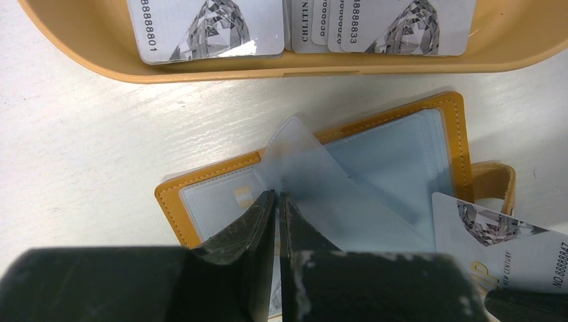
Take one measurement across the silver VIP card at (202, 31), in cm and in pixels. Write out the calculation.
Actual span ≈ 5.5 cm
Edges: (134, 31), (283, 31)
Span in pixels = 283 − 134 = 149 px
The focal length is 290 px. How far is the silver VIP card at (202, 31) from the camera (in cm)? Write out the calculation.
Distance from the camera = focal length × actual span ÷ span in pixels = 290 × 5.5 ÷ 149 = 10.7 cm
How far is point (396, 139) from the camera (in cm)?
14.2
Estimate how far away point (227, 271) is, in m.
0.044
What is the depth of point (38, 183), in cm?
15.5
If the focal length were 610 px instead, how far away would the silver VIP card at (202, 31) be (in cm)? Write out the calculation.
Distance from the camera = focal length × actual span ÷ span in pixels = 610 × 5.5 ÷ 149 = 22.5 cm
